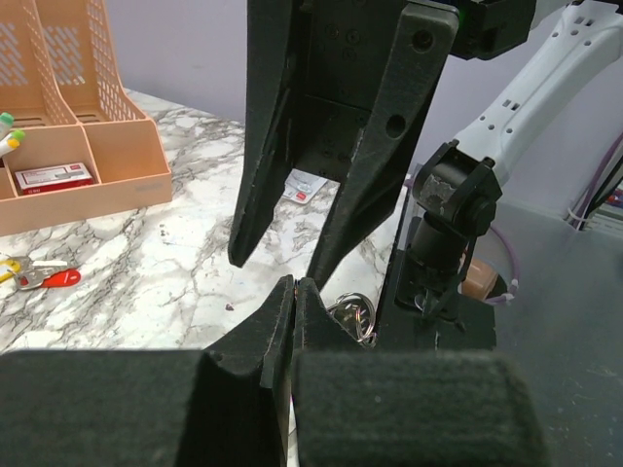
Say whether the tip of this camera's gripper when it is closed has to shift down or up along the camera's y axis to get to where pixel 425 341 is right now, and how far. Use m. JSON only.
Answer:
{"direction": "down", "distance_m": 0.086}

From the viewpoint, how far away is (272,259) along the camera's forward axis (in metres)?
0.449

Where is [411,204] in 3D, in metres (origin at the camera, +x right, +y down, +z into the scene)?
(0.157, -0.055, 0.621)

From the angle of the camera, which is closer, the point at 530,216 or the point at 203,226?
the point at 203,226

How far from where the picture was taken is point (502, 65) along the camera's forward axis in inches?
23.83

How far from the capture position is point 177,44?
750mm

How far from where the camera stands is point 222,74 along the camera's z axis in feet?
2.466

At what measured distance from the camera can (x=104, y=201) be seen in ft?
1.460

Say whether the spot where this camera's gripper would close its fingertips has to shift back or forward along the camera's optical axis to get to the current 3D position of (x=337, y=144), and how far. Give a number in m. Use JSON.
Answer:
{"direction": "forward", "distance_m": 0.051}

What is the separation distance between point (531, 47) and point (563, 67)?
0.259m

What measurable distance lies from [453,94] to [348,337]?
0.665 metres

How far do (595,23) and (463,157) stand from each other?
6.76 inches

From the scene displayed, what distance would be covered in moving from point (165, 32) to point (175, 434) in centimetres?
87.7

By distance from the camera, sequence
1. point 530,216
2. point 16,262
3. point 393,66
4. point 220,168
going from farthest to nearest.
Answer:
point 530,216 → point 220,168 → point 16,262 → point 393,66

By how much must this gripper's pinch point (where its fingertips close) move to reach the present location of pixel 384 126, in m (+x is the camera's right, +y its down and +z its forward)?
(0.035, -0.064, 0.006)

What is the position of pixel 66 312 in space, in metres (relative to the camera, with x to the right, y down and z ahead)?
(-0.221, 0.066, 0.336)

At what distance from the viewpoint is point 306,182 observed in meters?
0.612

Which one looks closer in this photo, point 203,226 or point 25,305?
point 25,305

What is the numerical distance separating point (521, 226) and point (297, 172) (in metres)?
0.381

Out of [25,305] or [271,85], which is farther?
[25,305]

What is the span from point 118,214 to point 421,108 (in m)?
0.418

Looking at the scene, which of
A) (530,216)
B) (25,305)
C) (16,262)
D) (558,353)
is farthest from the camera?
(530,216)

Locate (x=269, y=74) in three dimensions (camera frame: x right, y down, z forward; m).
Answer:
(-0.020, -0.070, 0.162)

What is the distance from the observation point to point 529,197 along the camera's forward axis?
0.695m

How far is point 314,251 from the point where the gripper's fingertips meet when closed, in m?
0.022

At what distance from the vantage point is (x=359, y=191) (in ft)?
0.527

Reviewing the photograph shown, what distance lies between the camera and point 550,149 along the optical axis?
25.34 inches
